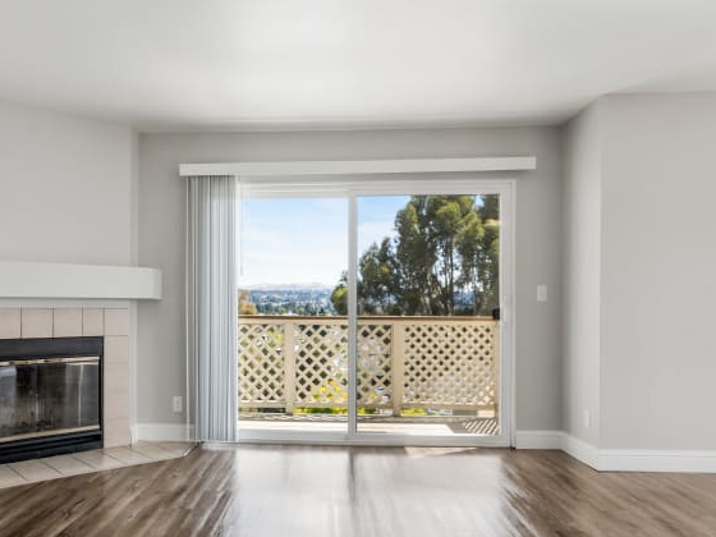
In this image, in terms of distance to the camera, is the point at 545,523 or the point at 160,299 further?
the point at 160,299

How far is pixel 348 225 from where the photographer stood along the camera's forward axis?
5.11m

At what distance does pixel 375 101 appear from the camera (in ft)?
14.6

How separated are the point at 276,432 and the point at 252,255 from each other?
1.41 metres

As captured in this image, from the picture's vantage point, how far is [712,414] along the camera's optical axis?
4.36 metres

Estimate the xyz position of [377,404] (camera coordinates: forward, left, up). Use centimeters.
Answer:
(513, -14, -107)

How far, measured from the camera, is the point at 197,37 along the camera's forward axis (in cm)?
332

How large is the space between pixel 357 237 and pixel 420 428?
157 cm

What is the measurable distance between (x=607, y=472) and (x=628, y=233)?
1534 mm

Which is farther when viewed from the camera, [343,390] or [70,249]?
[343,390]

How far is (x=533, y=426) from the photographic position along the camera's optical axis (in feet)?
16.3

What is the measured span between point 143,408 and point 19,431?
3.12ft

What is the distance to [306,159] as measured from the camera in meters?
5.06

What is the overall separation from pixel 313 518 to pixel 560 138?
3.43 metres

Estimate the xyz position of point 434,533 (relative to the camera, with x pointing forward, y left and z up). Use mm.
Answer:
(2983, -342, -1219)

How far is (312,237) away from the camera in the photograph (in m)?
5.18

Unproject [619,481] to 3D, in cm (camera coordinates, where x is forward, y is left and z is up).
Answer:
(407, -156, -129)

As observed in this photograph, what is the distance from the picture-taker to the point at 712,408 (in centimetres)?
437

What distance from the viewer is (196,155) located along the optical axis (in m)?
5.05

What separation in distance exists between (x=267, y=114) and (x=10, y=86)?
1675 millimetres

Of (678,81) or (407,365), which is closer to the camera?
(678,81)

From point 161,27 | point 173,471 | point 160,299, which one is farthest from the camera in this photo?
point 160,299

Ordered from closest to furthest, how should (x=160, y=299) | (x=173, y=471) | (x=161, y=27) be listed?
1. (x=161, y=27)
2. (x=173, y=471)
3. (x=160, y=299)
